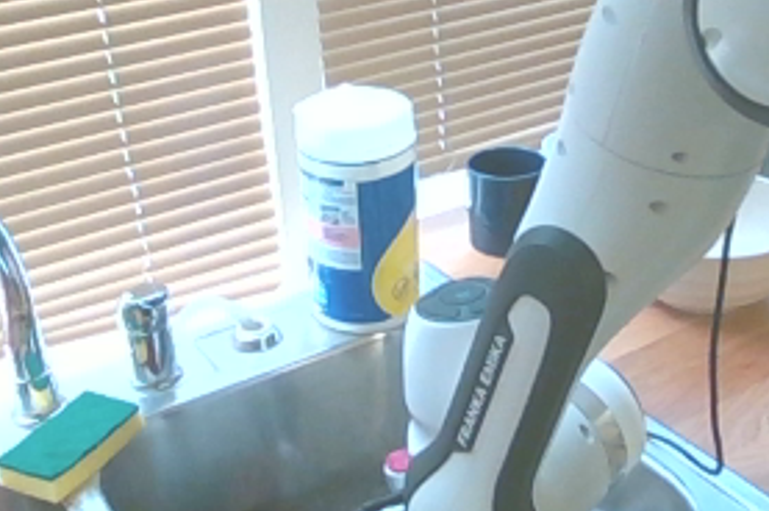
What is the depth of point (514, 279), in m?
0.593
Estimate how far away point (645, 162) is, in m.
0.559
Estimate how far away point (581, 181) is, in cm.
58.0
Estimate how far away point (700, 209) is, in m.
0.570
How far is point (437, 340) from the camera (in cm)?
73.7
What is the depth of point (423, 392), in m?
0.756
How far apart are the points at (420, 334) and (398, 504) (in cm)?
14.8
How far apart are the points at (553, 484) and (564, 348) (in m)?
0.111
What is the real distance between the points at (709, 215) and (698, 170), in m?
0.032
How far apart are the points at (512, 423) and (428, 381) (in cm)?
14.1
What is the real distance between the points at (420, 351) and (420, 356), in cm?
0.4
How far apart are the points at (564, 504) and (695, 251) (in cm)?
17.9
